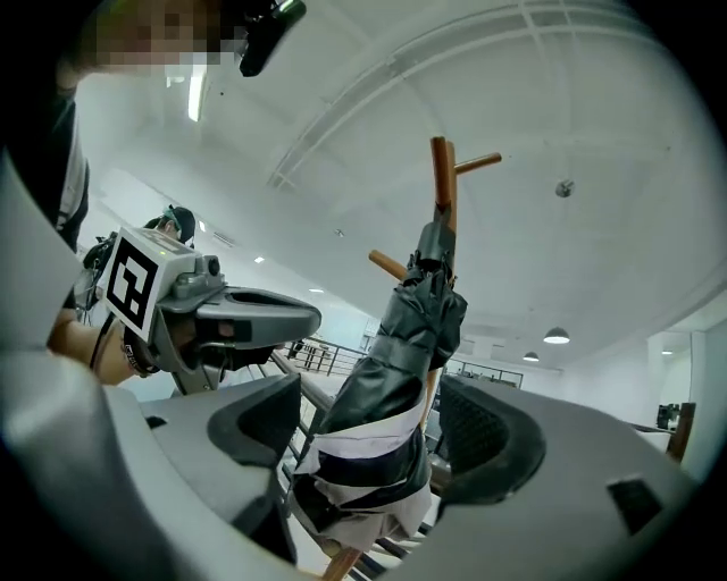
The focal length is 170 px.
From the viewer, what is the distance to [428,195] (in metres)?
2.32

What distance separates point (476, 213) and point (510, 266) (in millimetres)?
1461

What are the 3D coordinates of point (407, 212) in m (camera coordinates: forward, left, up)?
(2.787, -0.708, 1.372)

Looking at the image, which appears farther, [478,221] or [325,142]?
[478,221]

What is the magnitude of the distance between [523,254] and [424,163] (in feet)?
7.71

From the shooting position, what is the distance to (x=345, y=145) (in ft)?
6.21

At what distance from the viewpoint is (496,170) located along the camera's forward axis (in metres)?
1.53

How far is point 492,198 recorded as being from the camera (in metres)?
1.89

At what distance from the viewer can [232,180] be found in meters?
2.49

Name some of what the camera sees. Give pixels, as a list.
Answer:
- folded black umbrella (391, 397)

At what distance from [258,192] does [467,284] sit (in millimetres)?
5181

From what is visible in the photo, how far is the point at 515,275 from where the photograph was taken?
2.93m

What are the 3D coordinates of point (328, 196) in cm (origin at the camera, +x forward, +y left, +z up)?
(288.7, 69.2, 174.6)

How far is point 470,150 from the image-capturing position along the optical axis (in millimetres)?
1464

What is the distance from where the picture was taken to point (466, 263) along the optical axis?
3414 millimetres

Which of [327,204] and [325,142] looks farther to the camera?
[327,204]

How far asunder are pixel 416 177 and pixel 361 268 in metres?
2.73

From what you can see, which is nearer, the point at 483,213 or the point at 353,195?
the point at 483,213
